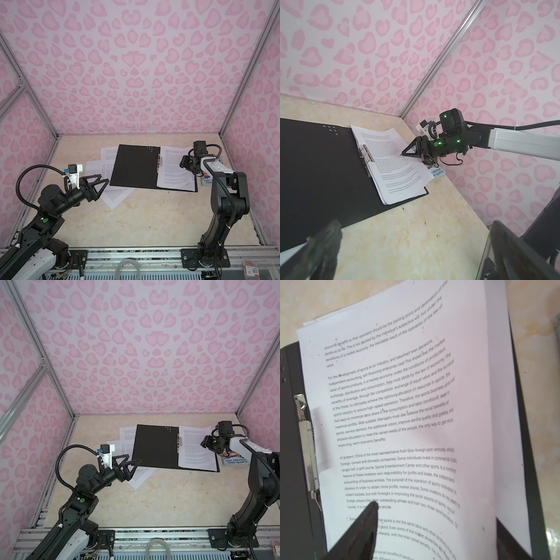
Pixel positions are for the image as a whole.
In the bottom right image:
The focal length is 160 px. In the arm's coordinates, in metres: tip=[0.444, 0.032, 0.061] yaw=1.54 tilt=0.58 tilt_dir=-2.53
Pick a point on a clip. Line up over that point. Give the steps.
Clip: at (308, 450)
Going straight down, the gripper lands at: (442, 482)
Offset right in the picture ≈ -0.137 m
Offset up in the picture ≈ 0.021 m
Picture right, in the arm's axes = (cos(yaw), sin(yaw)) = (cos(1.54), sin(1.54)) = (0.031, 1.000)
Picture up, in the arm's axes = (-sin(yaw), cos(yaw)) = (-1.000, 0.031)
Move = offset right · picture right + offset up · picture up = -0.137 · (0.031, 1.000) + 0.021 · (-1.000, 0.031) = (-0.025, -0.136) m
Target = tip + move = (0.444, 0.032) + (-0.025, -0.136) = (0.419, -0.104) m
Distance to move = √((-0.025)² + (-0.136)²) = 0.138 m
Lined up before moving (within 0.02 m)? 0.138 ≥ 0.02, so no
